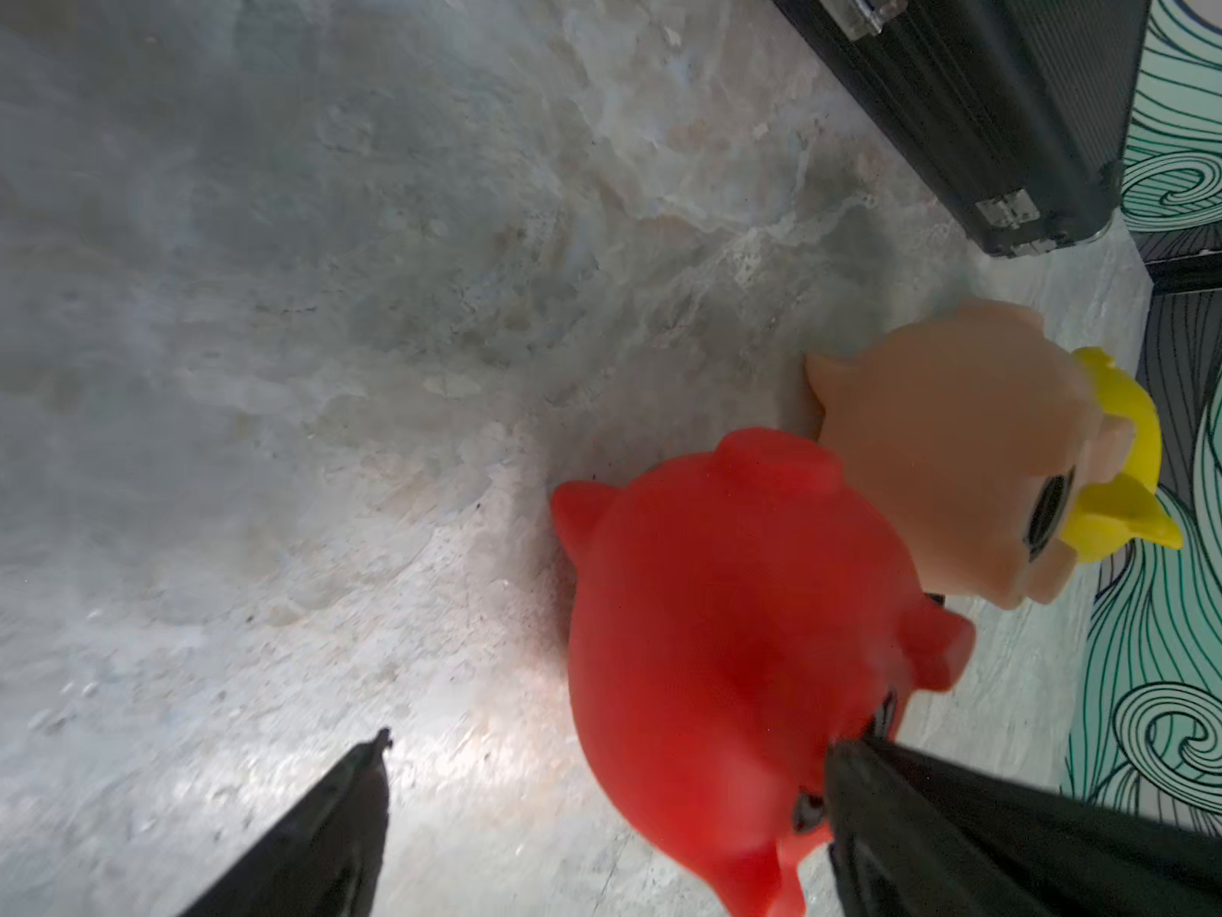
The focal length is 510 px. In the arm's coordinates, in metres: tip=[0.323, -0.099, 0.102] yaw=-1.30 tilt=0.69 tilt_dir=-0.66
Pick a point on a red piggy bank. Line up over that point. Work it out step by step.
Red piggy bank: pixel (760, 628)
Spot straight below the gripper: (450, 610)
Offset right in the picture ≈ 0.045 m
Offset up in the picture ≈ 0.013 m, ignoring height (the point only appears below the landing spot because of the viewpoint)
Picture right, in the arm's axes = (cos(yaw), sin(yaw)) = (cos(-1.30), sin(-1.30)) = (0.267, -0.964)
Picture up, in the arm's axes = (-sin(yaw), cos(yaw)) = (0.964, 0.267)
Move = offset right * picture right + offset up * picture up = 0.045 * (0.267, -0.964) + 0.013 * (0.964, 0.267) = (0.025, -0.040) m
New position = tip + move = (0.323, -0.099) + (0.025, -0.040) = (0.348, -0.139) m
Length of the move = sqrt(0.025^2 + (-0.040)^2) = 0.047 m
Already lined up (within 0.02 m)? 0.047 >= 0.02, so no
